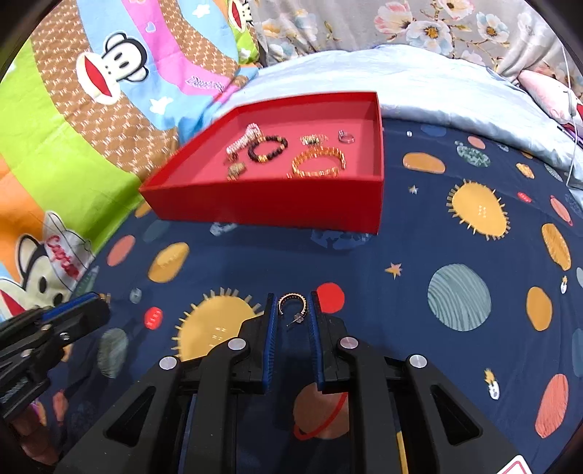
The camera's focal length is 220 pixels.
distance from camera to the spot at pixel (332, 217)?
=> around 15.7 centimeters
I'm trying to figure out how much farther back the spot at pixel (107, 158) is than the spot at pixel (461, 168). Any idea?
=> around 7.5 centimeters
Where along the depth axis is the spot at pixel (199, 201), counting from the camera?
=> around 18.6 centimeters
